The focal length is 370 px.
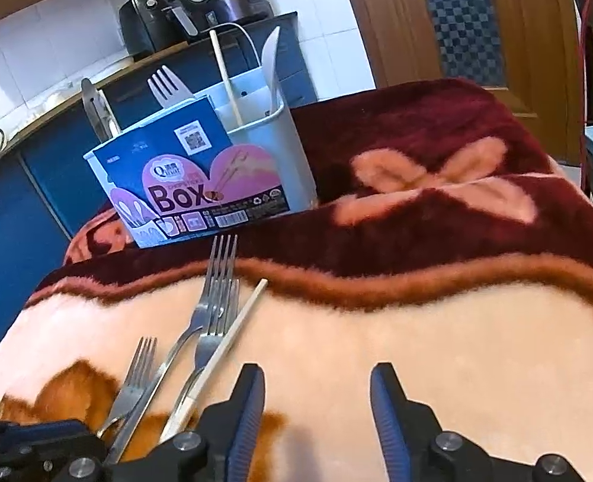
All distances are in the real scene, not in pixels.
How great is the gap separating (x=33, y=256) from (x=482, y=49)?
1.56 meters

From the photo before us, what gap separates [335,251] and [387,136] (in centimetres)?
18.3

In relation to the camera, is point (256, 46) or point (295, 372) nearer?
point (295, 372)

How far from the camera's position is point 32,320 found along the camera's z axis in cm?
31.9

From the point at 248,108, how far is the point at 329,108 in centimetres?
23.3

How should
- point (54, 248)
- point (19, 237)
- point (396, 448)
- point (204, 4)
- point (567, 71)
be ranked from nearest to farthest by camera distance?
1. point (396, 448)
2. point (19, 237)
3. point (54, 248)
4. point (567, 71)
5. point (204, 4)

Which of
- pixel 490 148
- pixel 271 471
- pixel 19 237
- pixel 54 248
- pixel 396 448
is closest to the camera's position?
pixel 396 448

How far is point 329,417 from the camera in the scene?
138 mm

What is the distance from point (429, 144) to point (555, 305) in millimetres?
207

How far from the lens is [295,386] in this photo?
157mm

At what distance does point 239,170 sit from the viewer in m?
0.27

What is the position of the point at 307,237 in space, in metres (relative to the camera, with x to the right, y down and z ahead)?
(0.007, -0.002, 0.249)

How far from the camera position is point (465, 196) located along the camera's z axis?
0.746 feet

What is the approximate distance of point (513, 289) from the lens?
0.15 meters

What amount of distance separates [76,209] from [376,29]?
1238mm

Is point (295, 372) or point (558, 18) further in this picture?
point (558, 18)

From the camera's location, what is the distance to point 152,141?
0.25m

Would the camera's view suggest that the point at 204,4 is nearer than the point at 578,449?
No

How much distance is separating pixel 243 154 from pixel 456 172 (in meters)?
0.17

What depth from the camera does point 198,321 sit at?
215 millimetres

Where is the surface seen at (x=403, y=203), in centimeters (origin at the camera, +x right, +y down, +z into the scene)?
(7.3, -2.7, 24.3)

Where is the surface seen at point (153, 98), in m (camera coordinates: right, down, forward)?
(-0.400, -0.405, 0.907)

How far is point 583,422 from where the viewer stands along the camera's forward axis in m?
0.09
